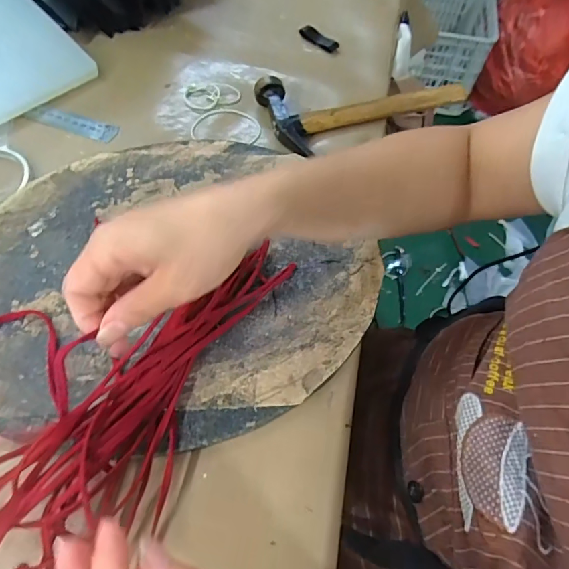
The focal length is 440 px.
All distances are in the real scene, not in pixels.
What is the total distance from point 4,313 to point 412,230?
12.95 inches

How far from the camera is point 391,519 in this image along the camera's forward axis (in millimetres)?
356

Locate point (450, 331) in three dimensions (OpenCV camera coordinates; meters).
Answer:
(0.163, 0.045, 0.421)

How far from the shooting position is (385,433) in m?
0.41

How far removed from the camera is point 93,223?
39.5cm

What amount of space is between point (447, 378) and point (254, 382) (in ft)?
0.51

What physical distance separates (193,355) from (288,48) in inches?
16.13

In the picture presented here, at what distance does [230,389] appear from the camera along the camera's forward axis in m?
0.33

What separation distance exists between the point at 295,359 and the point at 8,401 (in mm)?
203

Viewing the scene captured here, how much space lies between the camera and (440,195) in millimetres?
341

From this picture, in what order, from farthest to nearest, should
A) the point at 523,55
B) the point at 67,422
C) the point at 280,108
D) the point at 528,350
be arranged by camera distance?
1. the point at 523,55
2. the point at 280,108
3. the point at 67,422
4. the point at 528,350

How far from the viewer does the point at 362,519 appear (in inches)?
14.20

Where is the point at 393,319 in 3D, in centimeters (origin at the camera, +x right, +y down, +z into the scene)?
(29.4, 9.2, 115.8)

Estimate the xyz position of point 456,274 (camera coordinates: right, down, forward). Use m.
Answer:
(0.465, -0.027, 1.152)

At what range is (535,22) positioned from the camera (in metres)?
1.10

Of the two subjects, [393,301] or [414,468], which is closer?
[414,468]

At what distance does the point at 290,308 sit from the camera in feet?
1.19

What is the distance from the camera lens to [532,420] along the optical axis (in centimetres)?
24.8

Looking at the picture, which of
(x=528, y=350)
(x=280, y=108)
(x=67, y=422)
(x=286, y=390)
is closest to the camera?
(x=528, y=350)

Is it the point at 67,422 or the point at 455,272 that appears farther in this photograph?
the point at 455,272

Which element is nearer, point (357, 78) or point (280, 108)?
point (280, 108)

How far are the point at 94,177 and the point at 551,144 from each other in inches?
14.96

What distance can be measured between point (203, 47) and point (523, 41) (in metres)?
1.02
